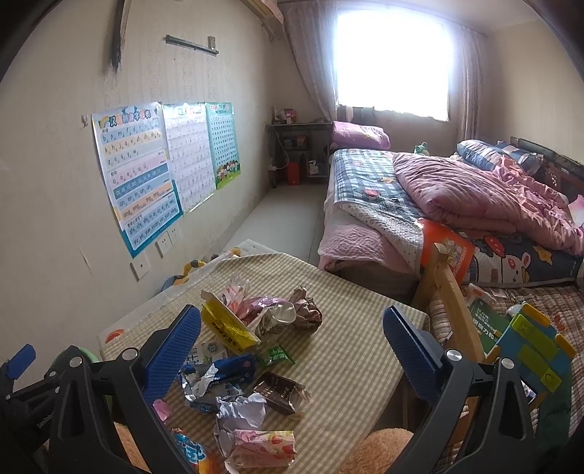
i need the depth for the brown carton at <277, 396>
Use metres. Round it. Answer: 0.27 metres
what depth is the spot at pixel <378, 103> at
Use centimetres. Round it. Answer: 215 centimetres
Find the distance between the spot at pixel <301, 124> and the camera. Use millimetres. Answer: 2167 millimetres
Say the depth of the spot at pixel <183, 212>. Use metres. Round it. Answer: 1.05 metres
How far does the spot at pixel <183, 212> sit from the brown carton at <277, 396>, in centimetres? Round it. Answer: 102 centimetres
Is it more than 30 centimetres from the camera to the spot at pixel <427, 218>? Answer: Yes
